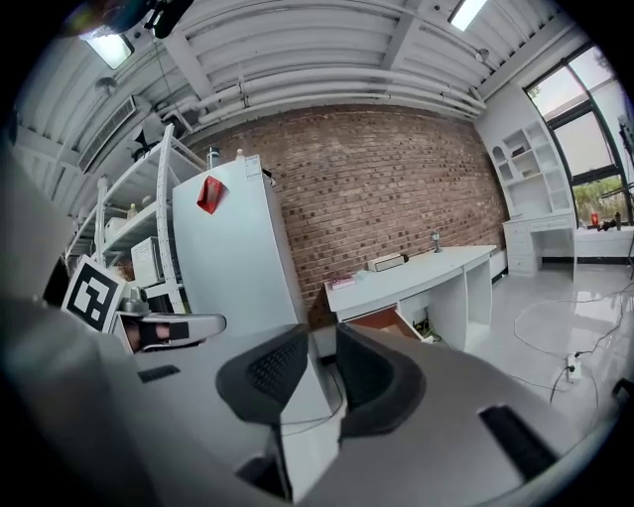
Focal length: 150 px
how far is it the spot at pixel 317,255 to the open drawer at 390,320
(Unit: feet) Answer in a sentence.
Answer:
The vector from the spot at pixel 317,255 to the open drawer at 390,320 has a length of 2.4 ft.
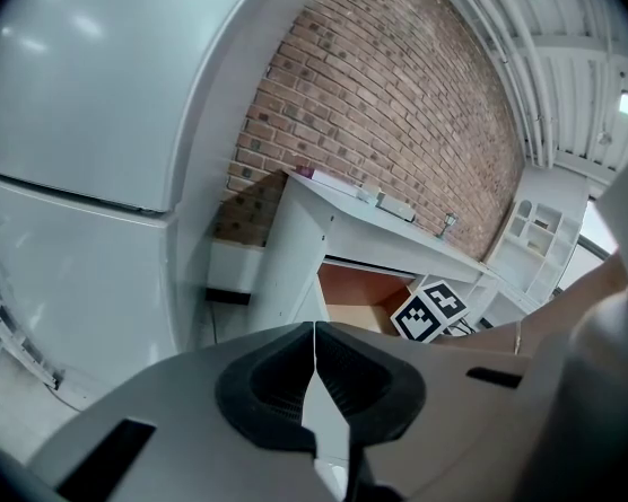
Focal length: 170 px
how far is it the spot at pixel 313,147 to the brick wall at 403,103
(Unit: feet) Answer in a sentence.
Answer:
The vector from the spot at pixel 313,147 to the brick wall at 403,103 has a length of 1.8 ft.
